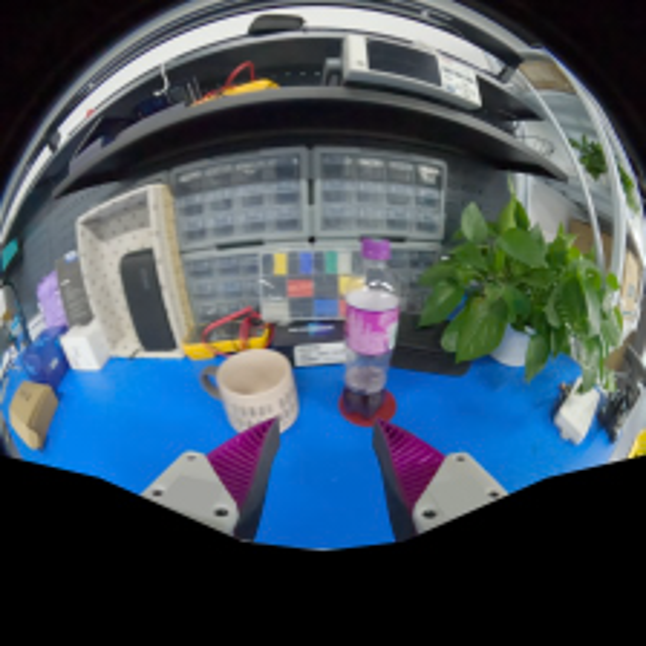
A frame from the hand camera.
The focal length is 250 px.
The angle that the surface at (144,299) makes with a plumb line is 1 degree.
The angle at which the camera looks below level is 30 degrees.
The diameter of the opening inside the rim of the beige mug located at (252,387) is 8.7 centimetres.
